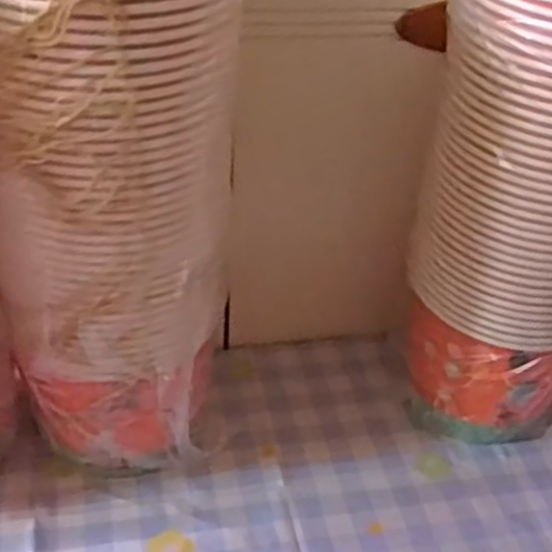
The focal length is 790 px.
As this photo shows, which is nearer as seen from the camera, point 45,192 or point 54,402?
point 45,192

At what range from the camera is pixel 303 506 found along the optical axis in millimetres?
651

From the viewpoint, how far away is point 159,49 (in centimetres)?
43.8

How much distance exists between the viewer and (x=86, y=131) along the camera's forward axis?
1.471ft

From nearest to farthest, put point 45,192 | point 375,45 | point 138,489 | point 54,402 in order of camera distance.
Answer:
point 45,192 → point 54,402 → point 138,489 → point 375,45

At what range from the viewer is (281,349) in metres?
0.81

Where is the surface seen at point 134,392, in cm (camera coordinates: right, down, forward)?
(-10.3, 8.5, 57.4)

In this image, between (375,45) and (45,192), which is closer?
(45,192)

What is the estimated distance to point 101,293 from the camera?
516 millimetres

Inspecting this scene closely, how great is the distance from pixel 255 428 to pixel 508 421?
229 mm

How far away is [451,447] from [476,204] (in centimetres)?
24.8

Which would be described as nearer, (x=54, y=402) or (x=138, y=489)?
(x=54, y=402)

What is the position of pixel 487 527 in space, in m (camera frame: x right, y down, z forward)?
(0.176, 0.210, 0.648)

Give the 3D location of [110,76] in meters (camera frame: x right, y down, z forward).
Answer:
(-0.090, -0.107, 0.436)

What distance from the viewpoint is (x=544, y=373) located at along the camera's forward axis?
651mm

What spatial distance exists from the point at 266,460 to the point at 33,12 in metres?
0.42

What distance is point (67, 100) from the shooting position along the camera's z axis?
44.0 cm

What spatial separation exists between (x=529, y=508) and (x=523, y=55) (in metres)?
0.37

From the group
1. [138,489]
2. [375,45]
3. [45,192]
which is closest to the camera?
[45,192]

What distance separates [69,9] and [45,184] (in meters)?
0.10

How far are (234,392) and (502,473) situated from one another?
256 mm

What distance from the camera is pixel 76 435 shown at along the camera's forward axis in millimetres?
607

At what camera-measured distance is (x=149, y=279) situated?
51.6cm
